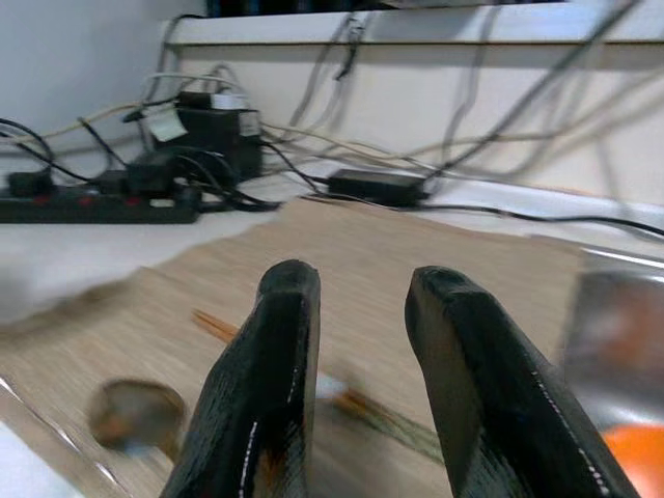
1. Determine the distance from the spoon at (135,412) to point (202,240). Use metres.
0.250 metres
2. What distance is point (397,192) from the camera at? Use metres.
0.517 metres
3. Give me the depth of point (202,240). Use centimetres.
43.2 centimetres
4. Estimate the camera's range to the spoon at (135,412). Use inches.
7.9 inches
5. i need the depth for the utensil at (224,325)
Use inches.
11.1 inches
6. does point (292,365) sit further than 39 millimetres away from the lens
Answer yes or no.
Yes
